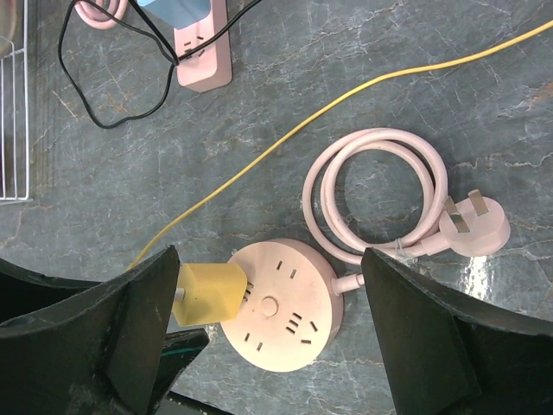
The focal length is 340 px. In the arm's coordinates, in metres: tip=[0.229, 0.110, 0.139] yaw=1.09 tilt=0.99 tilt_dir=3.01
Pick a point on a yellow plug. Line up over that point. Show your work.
Yellow plug: pixel (210, 289)
Going straight down, the gripper lands at: (343, 240)
Gap right in the picture ≈ -0.076 m
Gap up in the picture ≈ -0.032 m
Picture right, in the arm's axes = (cos(yaw), sin(yaw)) = (cos(1.09), sin(1.09)) = (0.462, 0.887)
Picture up, in the arm's axes = (-sin(yaw), cos(yaw)) = (-0.887, 0.462)
Move = gap right · picture right + gap up · picture up = -0.076 · (0.462, 0.887) + (-0.032) · (-0.887, 0.462) = (-0.007, -0.082) m
New position = tip + move = (0.229, 0.110) + (-0.007, -0.082) = (0.222, 0.028) m
Length of the move = √((-0.007)² + (-0.082)²) = 0.082 m
Lined up before moving (within 0.02 m)? 0.082 ≥ 0.02, so no
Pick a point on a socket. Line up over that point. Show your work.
Socket: pixel (206, 71)
Going straight down, the gripper lands at: (343, 240)
Gap right in the picture ≈ -0.112 m
Gap up in the picture ≈ 0.143 m
Picture right, in the arm's axes = (cos(yaw), sin(yaw)) = (cos(1.09), sin(1.09)) = (0.462, 0.887)
Picture up, in the arm's axes = (-sin(yaw), cos(yaw)) = (-0.887, 0.462)
Move = gap right · picture right + gap up · picture up = -0.112 · (0.462, 0.887) + 0.143 · (-0.887, 0.462) = (-0.179, -0.033) m
New position = tip + move = (0.229, 0.110) + (-0.179, -0.033) = (0.050, 0.077) m
Length of the move = √((-0.179)² + (-0.033)²) = 0.182 m
Lined up before moving (within 0.02 m)? 0.182 ≥ 0.02, so no
